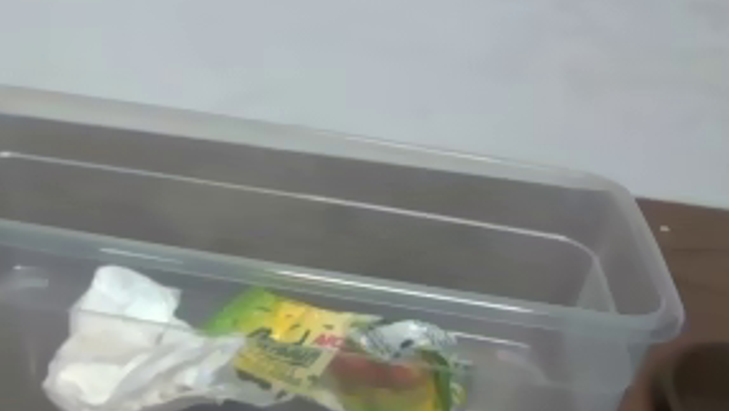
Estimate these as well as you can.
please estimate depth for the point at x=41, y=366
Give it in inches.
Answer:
Roughly 12.4 in
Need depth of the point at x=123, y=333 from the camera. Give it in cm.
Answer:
Roughly 30.4 cm
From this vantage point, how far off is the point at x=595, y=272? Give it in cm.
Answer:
Roughly 37.1 cm
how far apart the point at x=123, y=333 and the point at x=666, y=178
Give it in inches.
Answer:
Roughly 17.4 in
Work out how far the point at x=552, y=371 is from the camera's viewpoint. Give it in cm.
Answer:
Roughly 29.2 cm
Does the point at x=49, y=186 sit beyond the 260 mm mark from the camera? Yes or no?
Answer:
Yes
